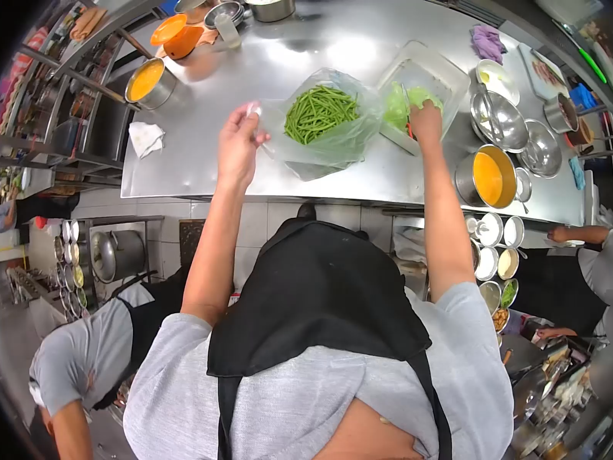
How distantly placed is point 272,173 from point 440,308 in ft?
1.956

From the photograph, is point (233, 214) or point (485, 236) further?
point (485, 236)

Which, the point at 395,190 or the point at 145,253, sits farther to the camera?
the point at 145,253

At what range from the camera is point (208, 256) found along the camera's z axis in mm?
364

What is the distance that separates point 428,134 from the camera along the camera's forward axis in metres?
0.414

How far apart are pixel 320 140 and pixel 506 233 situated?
29.89 inches

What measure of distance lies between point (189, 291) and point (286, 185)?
0.466 metres

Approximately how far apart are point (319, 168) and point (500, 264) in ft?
2.396

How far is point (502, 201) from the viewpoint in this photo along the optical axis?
0.541m

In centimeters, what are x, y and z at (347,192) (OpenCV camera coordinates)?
(12.3, -11.3, 70.4)

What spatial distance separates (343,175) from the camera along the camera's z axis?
700mm

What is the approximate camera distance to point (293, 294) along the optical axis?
0.258 meters

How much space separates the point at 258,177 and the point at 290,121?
194 millimetres

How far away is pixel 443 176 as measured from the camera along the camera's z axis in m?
0.395

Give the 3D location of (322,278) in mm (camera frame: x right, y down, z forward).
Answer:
(19, 58, 276)

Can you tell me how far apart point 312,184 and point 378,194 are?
0.205 metres

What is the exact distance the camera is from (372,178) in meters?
0.670

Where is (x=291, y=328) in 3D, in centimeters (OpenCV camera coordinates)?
(-1.4, 8.8, 19.8)

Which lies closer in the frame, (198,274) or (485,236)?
(198,274)

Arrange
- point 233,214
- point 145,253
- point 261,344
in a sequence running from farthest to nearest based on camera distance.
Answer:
point 145,253 → point 233,214 → point 261,344

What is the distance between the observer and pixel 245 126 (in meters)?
0.346

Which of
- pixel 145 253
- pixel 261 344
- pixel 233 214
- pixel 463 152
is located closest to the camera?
pixel 261 344

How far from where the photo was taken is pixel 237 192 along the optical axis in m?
0.360
